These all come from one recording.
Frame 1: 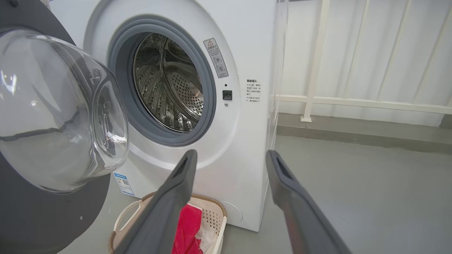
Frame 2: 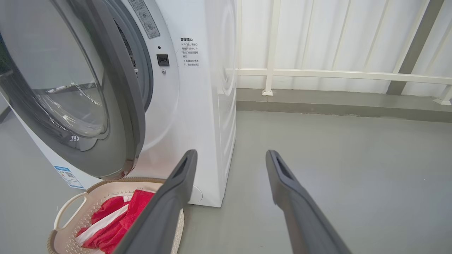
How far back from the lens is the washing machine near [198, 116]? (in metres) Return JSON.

{"value_m": 0.37}

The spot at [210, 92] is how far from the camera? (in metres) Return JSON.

{"value_m": 0.34}

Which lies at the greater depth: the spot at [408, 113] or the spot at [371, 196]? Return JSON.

{"value": "spot at [408, 113]"}

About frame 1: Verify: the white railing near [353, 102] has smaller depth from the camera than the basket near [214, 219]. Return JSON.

{"value": false}

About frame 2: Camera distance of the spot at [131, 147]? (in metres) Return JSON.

{"value_m": 0.27}

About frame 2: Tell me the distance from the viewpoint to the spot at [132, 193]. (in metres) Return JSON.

{"value_m": 0.50}

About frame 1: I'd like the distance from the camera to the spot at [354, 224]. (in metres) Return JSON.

{"value_m": 0.56}

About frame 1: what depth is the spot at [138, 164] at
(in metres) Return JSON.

{"value_m": 0.60}

